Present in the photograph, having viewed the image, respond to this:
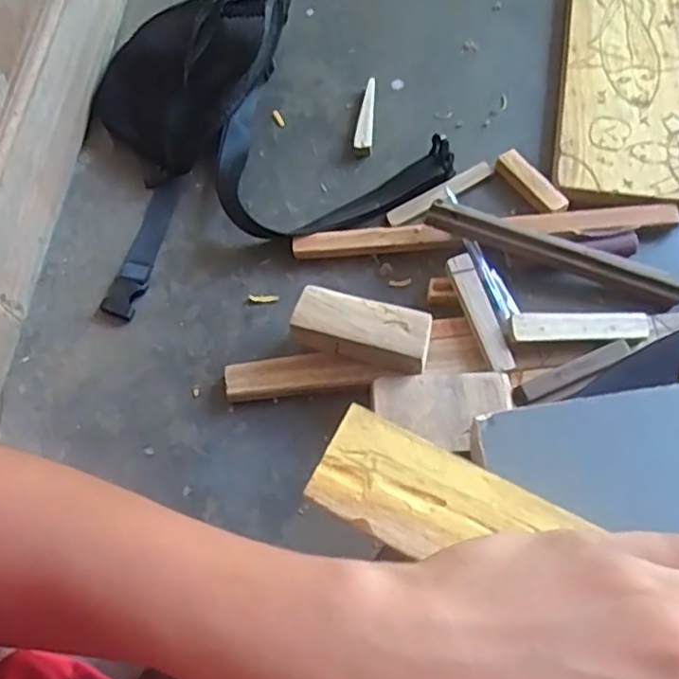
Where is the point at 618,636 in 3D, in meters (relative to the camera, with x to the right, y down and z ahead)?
(0.077, 0.083, 0.192)

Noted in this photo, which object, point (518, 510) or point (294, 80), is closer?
point (518, 510)

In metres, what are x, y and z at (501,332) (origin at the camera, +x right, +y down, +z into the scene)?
(0.122, -0.005, 0.515)

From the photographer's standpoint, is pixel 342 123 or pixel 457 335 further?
pixel 342 123

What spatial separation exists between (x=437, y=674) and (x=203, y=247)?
45.4 cm

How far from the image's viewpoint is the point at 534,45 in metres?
0.66

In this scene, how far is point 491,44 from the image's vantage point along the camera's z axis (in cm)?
67.3

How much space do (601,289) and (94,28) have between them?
53.0 centimetres

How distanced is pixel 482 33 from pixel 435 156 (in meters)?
0.18

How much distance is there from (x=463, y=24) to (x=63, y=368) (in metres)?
0.52

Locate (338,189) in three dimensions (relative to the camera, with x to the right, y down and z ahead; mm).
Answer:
(-2, -137, 601)

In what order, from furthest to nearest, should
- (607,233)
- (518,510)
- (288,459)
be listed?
(607,233), (288,459), (518,510)

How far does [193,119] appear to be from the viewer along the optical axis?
0.60 m

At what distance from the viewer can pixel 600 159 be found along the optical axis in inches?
23.20

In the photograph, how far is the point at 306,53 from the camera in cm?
67.1

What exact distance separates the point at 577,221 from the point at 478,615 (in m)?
0.43

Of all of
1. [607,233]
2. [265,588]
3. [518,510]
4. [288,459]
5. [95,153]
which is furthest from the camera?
[95,153]

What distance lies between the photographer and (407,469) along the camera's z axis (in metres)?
0.25

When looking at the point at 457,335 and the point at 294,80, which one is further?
the point at 294,80

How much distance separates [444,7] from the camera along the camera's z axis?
2.288ft

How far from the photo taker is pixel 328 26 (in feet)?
2.27

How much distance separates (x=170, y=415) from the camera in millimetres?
520

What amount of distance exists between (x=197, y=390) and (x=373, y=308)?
15.8 centimetres
